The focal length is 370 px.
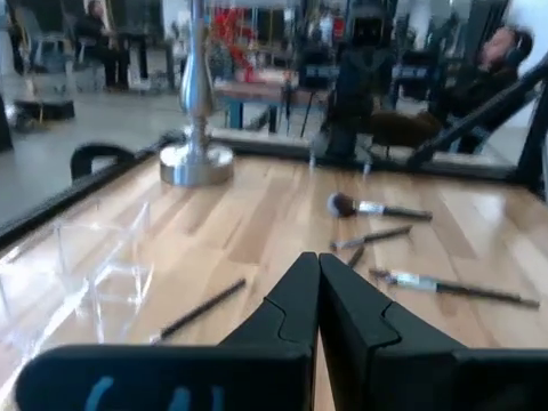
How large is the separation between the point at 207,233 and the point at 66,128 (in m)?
4.253

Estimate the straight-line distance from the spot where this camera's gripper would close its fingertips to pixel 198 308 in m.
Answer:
0.255

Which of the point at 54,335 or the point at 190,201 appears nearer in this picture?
the point at 54,335

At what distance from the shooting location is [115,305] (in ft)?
1.115

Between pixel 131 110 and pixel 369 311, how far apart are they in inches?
211.68

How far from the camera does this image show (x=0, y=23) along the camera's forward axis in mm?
4296

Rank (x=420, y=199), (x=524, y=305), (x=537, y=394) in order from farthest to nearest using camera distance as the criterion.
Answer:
(x=420, y=199) → (x=524, y=305) → (x=537, y=394)

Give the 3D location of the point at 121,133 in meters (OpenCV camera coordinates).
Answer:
(-1.602, -0.765, 3.964)

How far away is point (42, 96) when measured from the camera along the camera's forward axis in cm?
446.8

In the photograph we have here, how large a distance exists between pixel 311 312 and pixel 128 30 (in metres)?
5.943

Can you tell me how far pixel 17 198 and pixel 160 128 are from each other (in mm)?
1949

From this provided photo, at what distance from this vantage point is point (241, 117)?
5.965 ft

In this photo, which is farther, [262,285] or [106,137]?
[106,137]

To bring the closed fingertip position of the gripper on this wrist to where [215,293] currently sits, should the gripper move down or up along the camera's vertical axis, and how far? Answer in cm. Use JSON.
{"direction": "down", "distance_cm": 6.6}

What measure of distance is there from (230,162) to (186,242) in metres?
0.229

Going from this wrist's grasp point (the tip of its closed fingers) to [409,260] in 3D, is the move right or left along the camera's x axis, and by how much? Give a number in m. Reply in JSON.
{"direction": "right", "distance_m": 0.147}

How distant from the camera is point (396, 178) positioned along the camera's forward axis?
699mm

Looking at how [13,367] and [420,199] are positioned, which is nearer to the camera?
[13,367]

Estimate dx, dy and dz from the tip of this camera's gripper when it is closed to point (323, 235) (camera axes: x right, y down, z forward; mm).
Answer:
(51, 19, 372)

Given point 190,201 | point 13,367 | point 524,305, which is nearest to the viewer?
point 13,367

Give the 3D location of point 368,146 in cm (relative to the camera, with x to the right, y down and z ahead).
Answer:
(19.2, -11.9, 74.5)

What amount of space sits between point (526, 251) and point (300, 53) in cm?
41.0

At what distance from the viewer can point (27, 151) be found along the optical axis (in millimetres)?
3337

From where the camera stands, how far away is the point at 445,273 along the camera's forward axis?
412 millimetres

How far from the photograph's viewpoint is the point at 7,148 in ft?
10.817

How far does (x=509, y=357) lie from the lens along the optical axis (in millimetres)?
34

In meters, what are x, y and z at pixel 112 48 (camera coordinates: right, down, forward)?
(-2.192, -2.137, 5.113)
